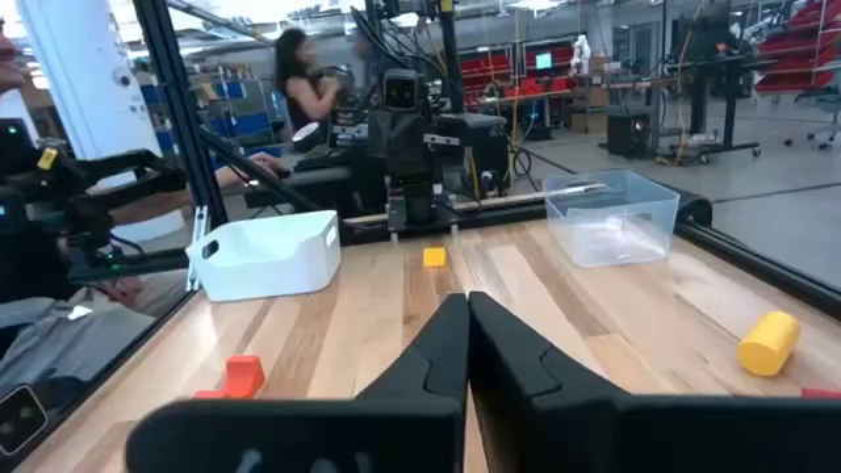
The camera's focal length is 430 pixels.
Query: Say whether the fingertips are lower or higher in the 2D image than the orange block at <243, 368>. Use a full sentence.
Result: In the 2D image, the fingertips appear higher than the orange block at <243, 368>.
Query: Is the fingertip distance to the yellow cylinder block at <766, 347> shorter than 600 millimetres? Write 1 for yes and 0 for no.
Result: 1
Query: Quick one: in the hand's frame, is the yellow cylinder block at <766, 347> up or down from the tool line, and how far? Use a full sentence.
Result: In the tool frame, the vertical correction needed to align with the yellow cylinder block at <766, 347> is 138 millimetres down.
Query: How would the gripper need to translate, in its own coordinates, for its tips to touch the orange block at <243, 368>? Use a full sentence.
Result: Relative to the jaws and in their own frame, the orange block at <243, 368> is 182 millimetres to the left, 195 millimetres down and 230 millimetres forward.
